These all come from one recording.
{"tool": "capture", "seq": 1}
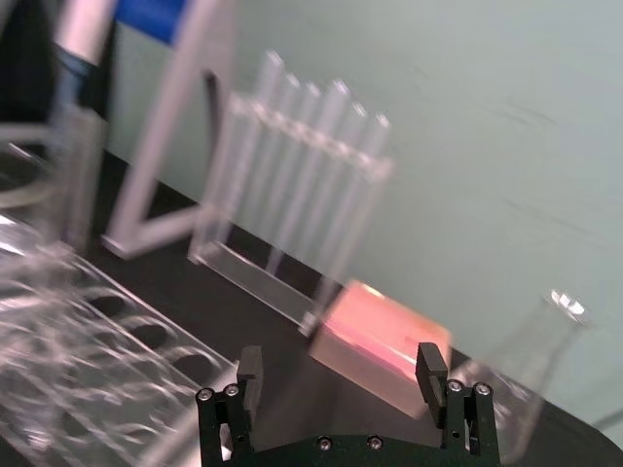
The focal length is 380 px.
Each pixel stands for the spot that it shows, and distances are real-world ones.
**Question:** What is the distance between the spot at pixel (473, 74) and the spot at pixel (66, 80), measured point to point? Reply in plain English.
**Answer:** Approximately 56.4 centimeters.

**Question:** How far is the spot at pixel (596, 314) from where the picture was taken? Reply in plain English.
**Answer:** Approximately 64.3 centimeters.

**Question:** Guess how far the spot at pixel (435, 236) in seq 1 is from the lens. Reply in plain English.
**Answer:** About 71.4 centimeters.

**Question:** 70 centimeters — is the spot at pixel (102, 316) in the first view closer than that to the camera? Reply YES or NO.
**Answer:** YES

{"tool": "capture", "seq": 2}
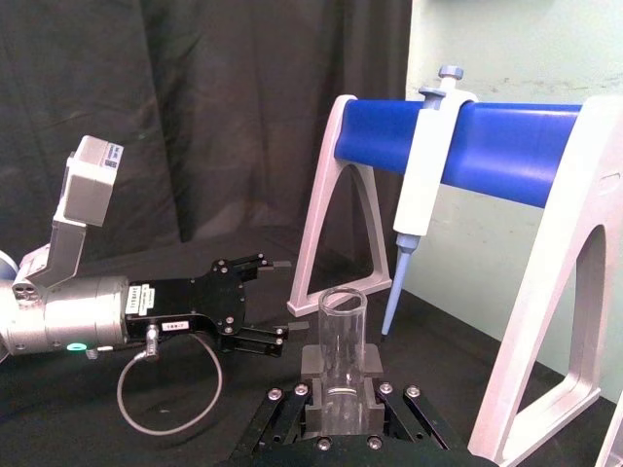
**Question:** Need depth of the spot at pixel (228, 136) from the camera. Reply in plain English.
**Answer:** That's 74.4 centimeters.

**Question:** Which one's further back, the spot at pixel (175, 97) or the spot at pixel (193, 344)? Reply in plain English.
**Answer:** The spot at pixel (175, 97) is more distant.

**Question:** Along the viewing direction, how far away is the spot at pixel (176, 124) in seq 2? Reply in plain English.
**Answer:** 68.6 centimeters from the camera.

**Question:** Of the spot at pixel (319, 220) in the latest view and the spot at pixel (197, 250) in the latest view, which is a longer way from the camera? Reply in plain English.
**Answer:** It's the spot at pixel (197, 250) in the latest view.

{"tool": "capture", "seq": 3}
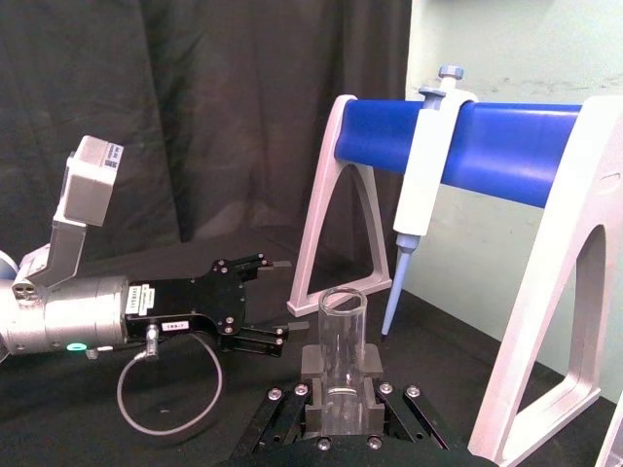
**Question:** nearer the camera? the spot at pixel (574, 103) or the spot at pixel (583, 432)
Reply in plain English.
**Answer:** That's the spot at pixel (583, 432).

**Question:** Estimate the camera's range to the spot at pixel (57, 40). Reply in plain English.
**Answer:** Around 54.9 centimeters.

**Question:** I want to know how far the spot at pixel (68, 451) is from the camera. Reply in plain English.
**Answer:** Somewhere near 32.3 centimeters.

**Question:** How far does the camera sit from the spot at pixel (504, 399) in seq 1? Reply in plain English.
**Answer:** 32.3 centimeters, roughly.

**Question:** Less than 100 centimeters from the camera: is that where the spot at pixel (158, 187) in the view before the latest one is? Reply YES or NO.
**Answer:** YES

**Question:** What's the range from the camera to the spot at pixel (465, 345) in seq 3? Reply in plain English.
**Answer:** Maybe 45.5 centimeters.

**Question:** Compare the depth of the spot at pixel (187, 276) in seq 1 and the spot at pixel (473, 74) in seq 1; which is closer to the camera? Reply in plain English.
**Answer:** It looks like the spot at pixel (187, 276) in seq 1 is nearer.

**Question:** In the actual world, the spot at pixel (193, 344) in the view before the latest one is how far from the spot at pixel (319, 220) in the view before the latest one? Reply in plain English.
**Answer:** ~21.3 centimeters

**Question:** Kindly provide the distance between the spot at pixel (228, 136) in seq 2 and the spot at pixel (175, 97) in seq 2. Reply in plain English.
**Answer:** My estimate is 11.9 centimeters.

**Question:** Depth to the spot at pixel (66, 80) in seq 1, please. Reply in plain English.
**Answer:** Close to 38.4 centimeters.

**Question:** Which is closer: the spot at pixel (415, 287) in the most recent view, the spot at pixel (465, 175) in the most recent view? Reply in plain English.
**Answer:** The spot at pixel (465, 175) in the most recent view is closer.

